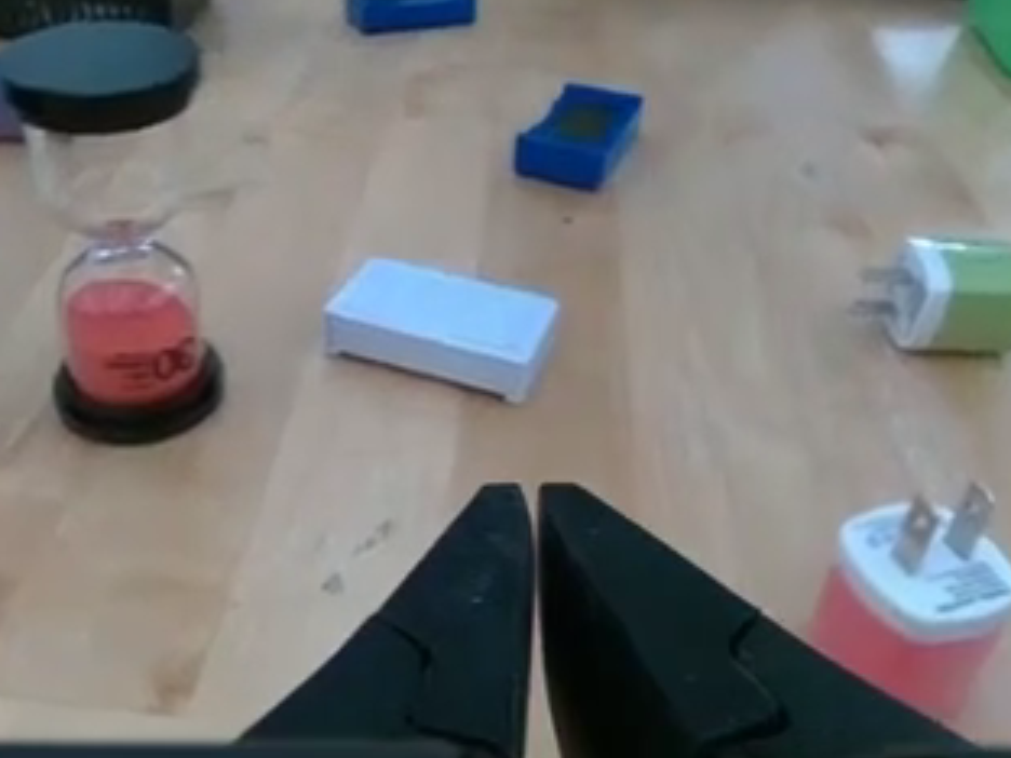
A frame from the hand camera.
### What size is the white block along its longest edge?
~0.063m.

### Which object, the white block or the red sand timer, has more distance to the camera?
The white block.

